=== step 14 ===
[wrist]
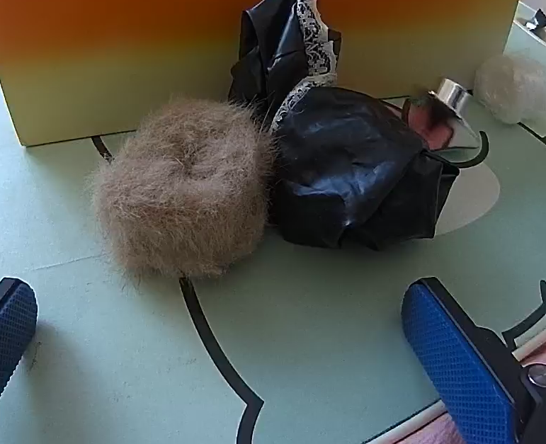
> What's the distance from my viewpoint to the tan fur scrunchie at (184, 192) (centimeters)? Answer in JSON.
{"estimate_cm": 10.9}
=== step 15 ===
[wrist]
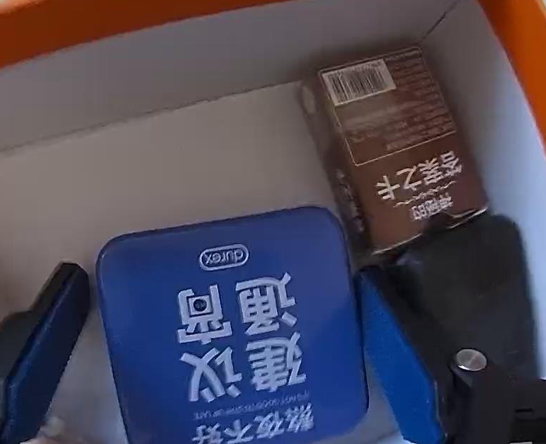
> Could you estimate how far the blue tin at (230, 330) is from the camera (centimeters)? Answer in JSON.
{"estimate_cm": 10.4}
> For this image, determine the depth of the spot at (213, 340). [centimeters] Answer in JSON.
{"estimate_cm": 10.2}
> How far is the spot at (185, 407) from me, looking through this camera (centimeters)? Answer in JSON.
{"estimate_cm": 10.0}
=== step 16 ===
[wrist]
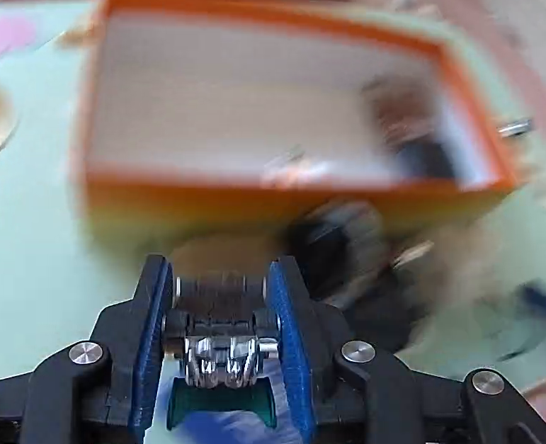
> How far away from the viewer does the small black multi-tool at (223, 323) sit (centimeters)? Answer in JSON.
{"estimate_cm": 11.5}
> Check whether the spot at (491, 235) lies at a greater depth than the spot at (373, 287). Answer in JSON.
{"estimate": true}
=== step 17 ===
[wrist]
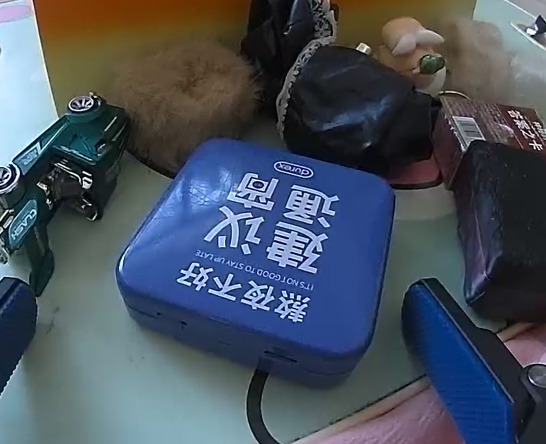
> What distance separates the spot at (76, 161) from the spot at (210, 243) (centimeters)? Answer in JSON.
{"estimate_cm": 5.8}
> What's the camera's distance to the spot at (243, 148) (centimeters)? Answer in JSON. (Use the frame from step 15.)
{"estimate_cm": 13.1}
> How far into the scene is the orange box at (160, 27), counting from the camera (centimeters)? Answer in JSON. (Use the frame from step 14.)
{"estimate_cm": 13.6}
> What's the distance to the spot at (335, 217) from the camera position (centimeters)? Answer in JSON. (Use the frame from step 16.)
{"estimate_cm": 17.7}
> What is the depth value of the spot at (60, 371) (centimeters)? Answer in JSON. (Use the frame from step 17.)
{"estimate_cm": 10.2}
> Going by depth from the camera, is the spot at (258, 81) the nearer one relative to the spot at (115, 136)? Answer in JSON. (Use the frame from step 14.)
{"estimate": true}
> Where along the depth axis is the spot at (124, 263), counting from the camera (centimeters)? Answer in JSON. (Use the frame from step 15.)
{"estimate_cm": 10.1}
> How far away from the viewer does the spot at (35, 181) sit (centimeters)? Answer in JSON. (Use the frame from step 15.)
{"estimate_cm": 11.6}
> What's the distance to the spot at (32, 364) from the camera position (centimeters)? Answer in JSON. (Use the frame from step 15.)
{"estimate_cm": 7.6}
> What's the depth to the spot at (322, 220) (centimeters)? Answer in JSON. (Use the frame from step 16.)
{"estimate_cm": 18.0}
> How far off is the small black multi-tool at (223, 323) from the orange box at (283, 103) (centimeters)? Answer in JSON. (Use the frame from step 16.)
{"estimate_cm": 16.9}
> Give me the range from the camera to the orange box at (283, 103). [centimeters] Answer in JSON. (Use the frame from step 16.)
{"estimate_cm": 25.2}
